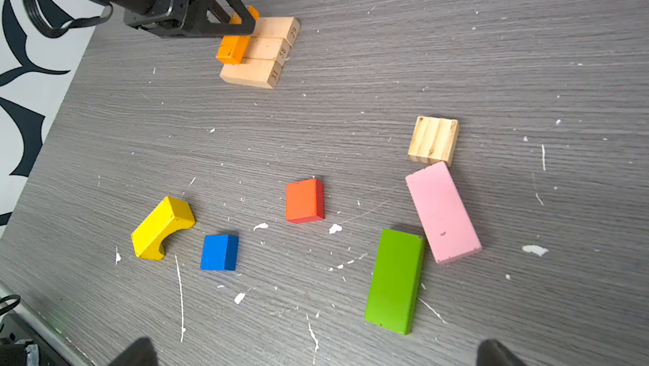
Input: Is it wrong to say that the blue block at column 219, row 251 sits left of the pink block at column 443, row 211 from the camera's point of view?
Output: No.
Input: Sweeping right in the camera image, does the gripper travel toward or away from the yellow arch?
Output: Away from.
Input: Project the centers of the pink block at column 443, row 211 and the yellow arch onto the image's horizontal axis. Which end of the resulting interval, right or left, comes from the yellow arch?
Output: Left.
Input: If I slice the image with a vertical cut through the gripper, which piece, right or left, would contain the green block at column 395, row 281?
Output: Right.
Input: If the gripper visits the tan cube at column 434, row 139 and then comes home, is the outward part of the trip rightward as seen from the wrist camera?
Output: Yes.
Input: Turn the image upside down: which of the green block at column 395, row 281 or the pink block at column 443, row 211 would now appear higher?
Output: The green block.
